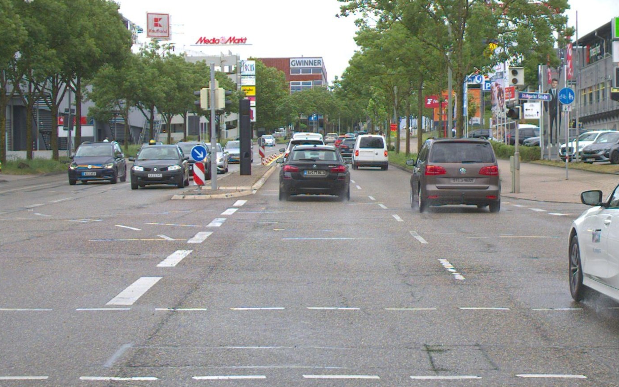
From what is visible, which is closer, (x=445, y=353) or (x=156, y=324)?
(x=445, y=353)

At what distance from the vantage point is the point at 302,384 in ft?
30.8

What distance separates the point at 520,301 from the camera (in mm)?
14507

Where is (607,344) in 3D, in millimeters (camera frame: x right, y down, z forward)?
(2271, 1140, 11592)

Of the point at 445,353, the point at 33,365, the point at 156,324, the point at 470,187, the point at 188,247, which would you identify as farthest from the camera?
the point at 470,187

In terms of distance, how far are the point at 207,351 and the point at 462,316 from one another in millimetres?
3090

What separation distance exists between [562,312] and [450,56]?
5641 cm

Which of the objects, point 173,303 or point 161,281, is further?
point 161,281

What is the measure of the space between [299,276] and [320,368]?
6826mm

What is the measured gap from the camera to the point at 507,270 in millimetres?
17981

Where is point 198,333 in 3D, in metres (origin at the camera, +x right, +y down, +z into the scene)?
(-0.86, 1.09, 11.91)

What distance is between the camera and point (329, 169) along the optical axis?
1512 inches

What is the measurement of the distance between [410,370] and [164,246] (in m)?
11.6

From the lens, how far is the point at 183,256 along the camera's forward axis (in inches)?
772

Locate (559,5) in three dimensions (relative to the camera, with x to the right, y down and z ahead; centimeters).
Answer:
(933, -697, 5666)

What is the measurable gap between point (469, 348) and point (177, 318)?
9.32 ft

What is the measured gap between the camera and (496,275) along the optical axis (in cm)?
1730

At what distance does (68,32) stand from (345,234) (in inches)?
2221

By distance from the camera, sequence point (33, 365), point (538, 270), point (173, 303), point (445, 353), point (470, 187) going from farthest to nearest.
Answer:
point (470, 187)
point (538, 270)
point (173, 303)
point (445, 353)
point (33, 365)

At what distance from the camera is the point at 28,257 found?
62.9ft

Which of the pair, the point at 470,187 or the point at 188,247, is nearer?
the point at 188,247

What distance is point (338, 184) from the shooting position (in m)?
38.7

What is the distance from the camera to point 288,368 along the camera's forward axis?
10.2 meters
